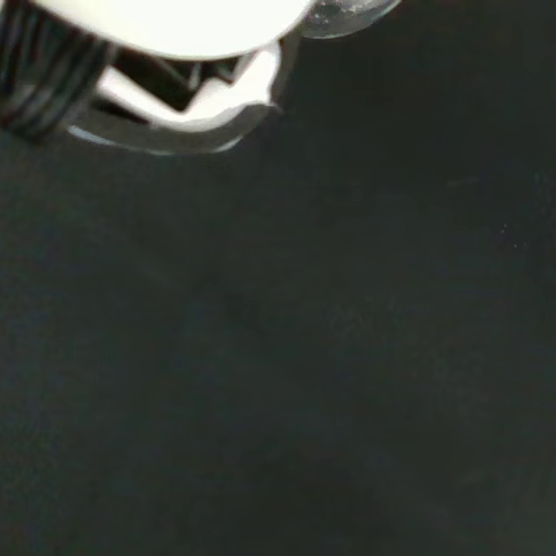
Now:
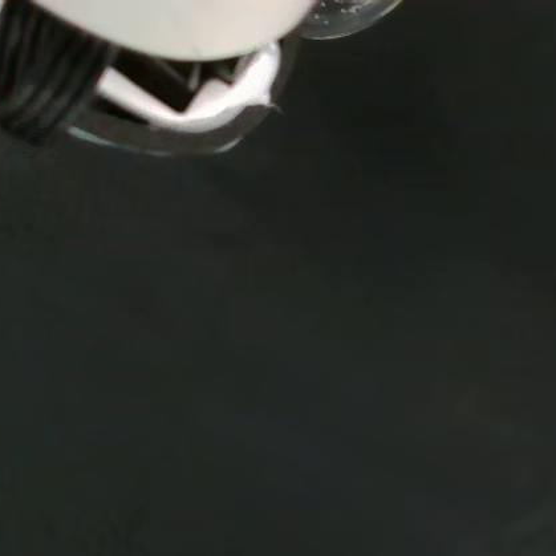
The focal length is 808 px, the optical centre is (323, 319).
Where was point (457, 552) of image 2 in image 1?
[411, 496]
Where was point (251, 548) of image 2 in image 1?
[229, 474]
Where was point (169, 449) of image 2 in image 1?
[162, 372]
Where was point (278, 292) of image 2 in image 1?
[274, 233]
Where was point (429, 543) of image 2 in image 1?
[387, 485]
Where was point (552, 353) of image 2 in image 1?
[514, 321]
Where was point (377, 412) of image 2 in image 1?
[354, 358]
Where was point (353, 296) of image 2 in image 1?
[342, 245]
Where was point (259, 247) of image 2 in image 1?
[260, 187]
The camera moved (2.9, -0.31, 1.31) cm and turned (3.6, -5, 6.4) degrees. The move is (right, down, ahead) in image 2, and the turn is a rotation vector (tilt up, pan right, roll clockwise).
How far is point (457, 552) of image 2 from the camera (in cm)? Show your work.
In image 1: (411, 496)
Lens distortion: small
Without the rotation = (411, 496) rotated by (-3.6, 5, -6.4) degrees = (508, 538)
Shift in x = 508 - 457 = 51 px
Pixels from centre = 508 - 323 = 185 px
Depth = (focal length · move right - pixels from centre · move ahead) / shift = (808 · 2.9 - 185 · 1.31) / 51 = (2343.2 - 242.35) / 51 = 2100.85 / 51 = 41.2 cm
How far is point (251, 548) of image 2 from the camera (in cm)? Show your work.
In image 1: (229, 474)
Lens distortion: small
Without the rotation = (229, 474) rotated by (-3.6, 5, -6.4) degrees = (320, 532)
Shift in x = 320 - 251 = 69 px
Pixels from centre = 320 - 323 = -3 px
Depth = (focal length · move right - pixels from centre · move ahead) / shift = (808 · 2.9 - (-3) · 1.31) / 69 = (2343.2 - (-3.93)) / 69 = 2347.13 / 69 = 34.0 cm
